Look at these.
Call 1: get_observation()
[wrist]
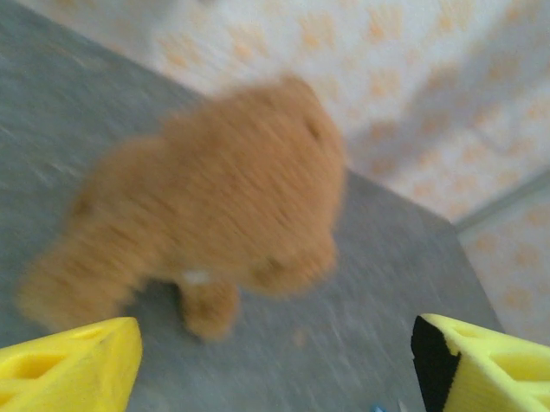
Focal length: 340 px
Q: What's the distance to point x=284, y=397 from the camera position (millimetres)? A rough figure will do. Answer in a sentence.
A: I'd estimate 313mm.
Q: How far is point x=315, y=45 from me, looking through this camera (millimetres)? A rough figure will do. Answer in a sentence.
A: That's 481mm.
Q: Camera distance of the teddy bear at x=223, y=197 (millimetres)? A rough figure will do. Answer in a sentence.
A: The camera is 143mm from the teddy bear at x=223, y=197.
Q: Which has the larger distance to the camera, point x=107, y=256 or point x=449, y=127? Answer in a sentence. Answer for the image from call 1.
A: My answer is point x=449, y=127.
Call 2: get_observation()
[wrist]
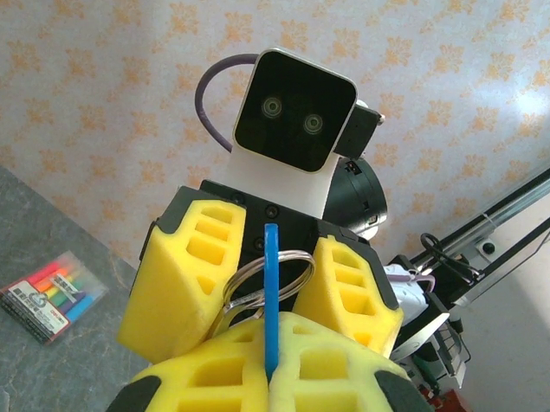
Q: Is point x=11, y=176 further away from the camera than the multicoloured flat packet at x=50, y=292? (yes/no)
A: yes
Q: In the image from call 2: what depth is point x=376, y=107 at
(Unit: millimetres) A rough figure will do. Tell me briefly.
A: 644mm from the camera.
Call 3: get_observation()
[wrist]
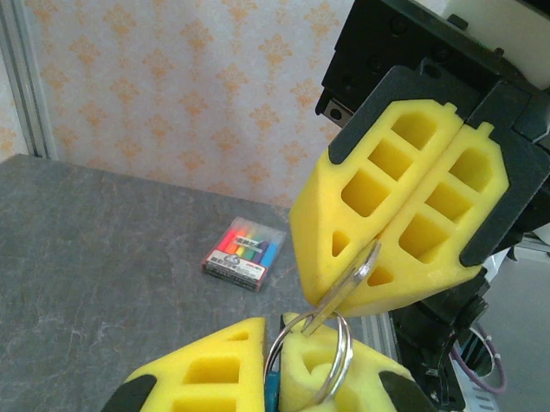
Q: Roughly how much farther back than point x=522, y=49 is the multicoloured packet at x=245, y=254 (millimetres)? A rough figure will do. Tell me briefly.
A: 436mm, approximately.
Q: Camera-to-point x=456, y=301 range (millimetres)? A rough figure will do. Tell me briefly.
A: Roughly 380mm.
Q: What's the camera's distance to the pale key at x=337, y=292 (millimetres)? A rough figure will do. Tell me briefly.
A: Looks like 76mm.
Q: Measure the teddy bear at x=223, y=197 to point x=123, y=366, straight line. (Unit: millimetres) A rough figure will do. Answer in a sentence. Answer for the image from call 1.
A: The distance is about 75mm.
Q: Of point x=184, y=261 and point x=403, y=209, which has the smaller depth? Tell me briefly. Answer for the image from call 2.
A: Point x=184, y=261, I think.
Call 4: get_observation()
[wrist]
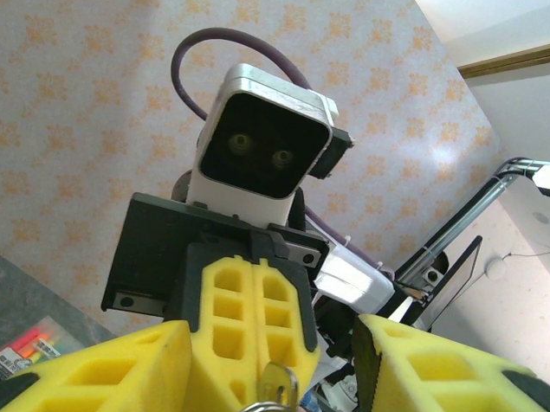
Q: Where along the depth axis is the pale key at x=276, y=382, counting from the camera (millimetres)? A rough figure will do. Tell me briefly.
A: Somewhere near 104mm.
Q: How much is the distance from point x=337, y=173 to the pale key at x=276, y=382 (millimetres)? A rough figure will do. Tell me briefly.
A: Close to 702mm.
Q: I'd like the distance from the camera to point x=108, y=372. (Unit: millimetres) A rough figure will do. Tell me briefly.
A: Somewhere near 72mm.
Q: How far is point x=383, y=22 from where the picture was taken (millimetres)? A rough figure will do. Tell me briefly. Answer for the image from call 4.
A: Depth: 716mm.
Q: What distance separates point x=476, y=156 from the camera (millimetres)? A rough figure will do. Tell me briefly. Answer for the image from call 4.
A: 832mm or so.
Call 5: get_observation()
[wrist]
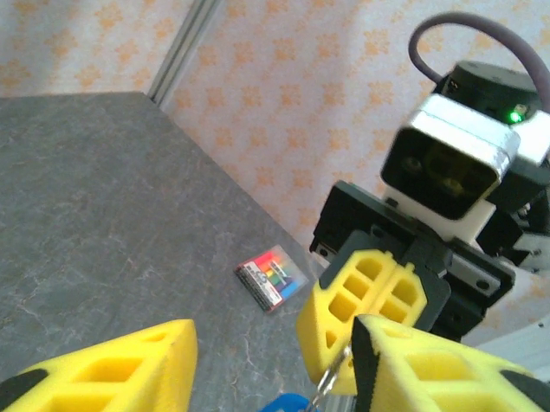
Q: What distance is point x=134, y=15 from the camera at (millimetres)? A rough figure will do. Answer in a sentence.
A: It's about 632mm away.
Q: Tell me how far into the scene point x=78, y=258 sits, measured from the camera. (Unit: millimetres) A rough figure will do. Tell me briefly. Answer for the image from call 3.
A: Maybe 496mm.
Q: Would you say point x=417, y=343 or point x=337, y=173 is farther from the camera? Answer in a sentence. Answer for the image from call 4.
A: Point x=337, y=173 is farther.
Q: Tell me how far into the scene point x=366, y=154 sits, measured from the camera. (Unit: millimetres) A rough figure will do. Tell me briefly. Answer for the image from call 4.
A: 782mm, roughly.
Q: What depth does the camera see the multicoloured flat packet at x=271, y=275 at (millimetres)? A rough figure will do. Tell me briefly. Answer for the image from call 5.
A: 618mm or so.
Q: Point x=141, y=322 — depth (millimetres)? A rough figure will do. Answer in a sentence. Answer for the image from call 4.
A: The camera is 753mm from point x=141, y=322.
